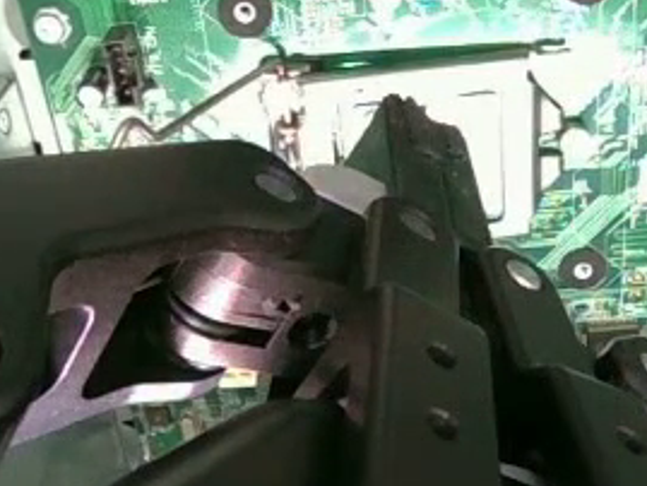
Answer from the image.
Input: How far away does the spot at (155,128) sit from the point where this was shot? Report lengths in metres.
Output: roughly 0.226 metres
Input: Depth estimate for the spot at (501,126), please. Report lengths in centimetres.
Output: roughly 21.8 centimetres
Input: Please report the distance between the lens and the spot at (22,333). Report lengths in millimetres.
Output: roughly 76 millimetres
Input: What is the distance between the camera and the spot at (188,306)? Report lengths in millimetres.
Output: roughly 112 millimetres
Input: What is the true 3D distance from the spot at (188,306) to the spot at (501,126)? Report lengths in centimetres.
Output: roughly 12.6 centimetres
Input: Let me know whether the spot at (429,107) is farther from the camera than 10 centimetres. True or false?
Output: true
